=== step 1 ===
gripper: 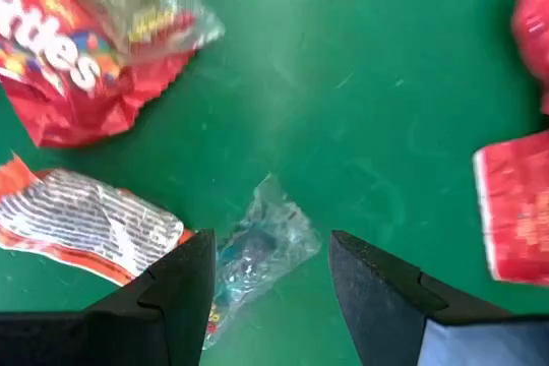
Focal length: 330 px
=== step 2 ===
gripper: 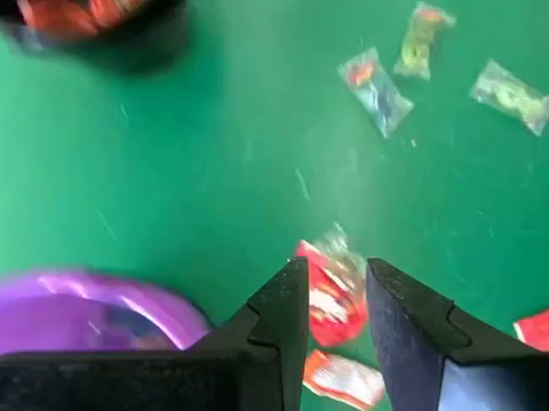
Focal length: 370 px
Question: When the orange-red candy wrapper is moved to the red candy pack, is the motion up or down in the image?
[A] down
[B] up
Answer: B

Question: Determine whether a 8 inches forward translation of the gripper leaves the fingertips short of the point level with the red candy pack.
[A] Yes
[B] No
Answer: B

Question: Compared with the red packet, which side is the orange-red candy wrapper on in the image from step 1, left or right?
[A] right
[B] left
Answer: B

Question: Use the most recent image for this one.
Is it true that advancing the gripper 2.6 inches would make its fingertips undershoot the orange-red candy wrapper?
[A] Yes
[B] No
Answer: A

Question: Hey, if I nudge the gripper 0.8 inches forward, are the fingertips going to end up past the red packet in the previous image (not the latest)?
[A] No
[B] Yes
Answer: A

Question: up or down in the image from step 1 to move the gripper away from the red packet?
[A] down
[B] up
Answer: A

